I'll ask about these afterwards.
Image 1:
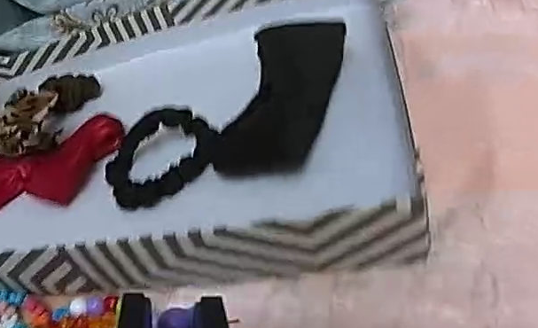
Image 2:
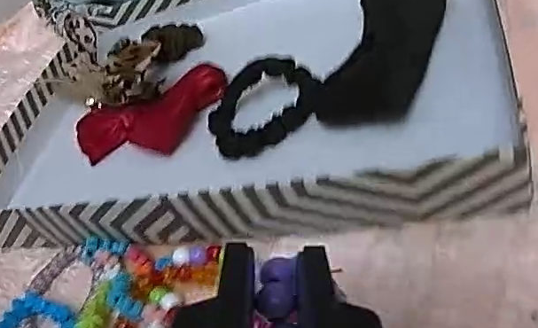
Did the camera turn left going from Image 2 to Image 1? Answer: no
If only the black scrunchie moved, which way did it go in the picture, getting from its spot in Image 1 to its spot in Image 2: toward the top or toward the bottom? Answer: toward the top
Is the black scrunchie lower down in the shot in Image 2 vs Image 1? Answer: no
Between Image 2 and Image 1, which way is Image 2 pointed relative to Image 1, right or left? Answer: left
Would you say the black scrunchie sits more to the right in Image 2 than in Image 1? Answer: yes
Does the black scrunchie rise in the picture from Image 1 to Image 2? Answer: yes
